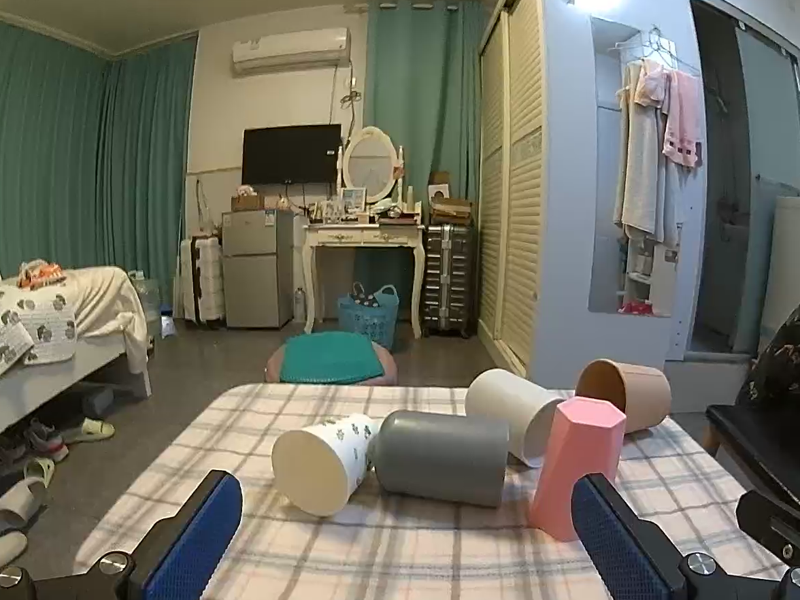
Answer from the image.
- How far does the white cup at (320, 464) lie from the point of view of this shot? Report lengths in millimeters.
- approximately 292 mm
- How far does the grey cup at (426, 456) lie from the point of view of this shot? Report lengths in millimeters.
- approximately 304 mm
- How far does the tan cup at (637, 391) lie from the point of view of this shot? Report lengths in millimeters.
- approximately 382 mm
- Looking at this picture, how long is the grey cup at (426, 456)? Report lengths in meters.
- approximately 0.101 m
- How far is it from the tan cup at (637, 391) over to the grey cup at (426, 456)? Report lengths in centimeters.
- approximately 23.9 cm
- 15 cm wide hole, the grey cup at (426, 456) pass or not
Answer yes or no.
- yes
